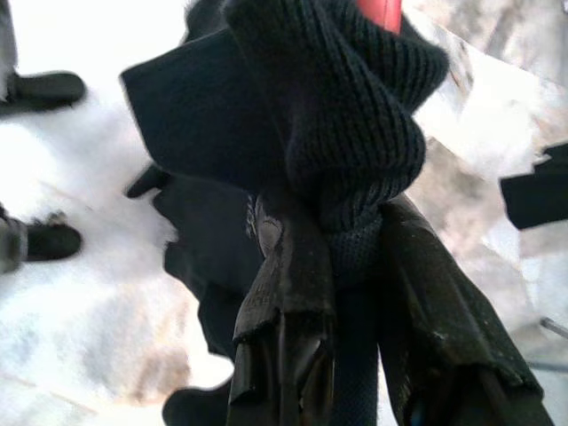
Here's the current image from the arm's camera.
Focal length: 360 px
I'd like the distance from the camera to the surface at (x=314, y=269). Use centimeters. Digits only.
6.2
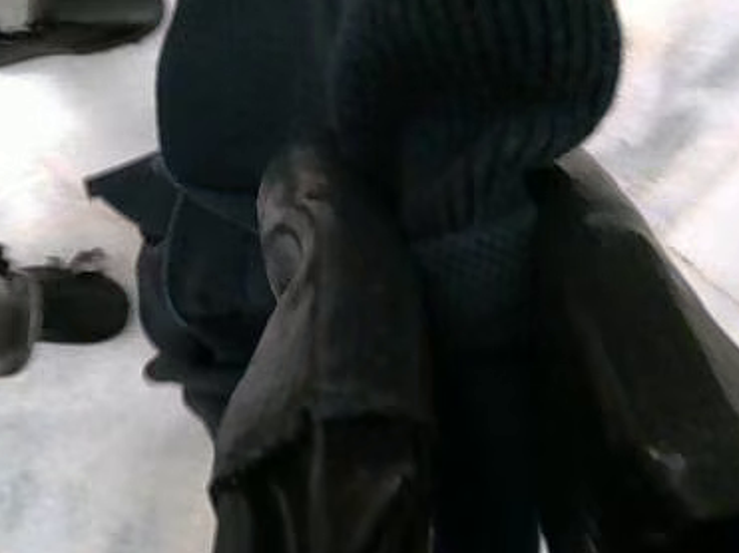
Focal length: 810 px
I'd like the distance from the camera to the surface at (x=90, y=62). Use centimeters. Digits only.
76.0
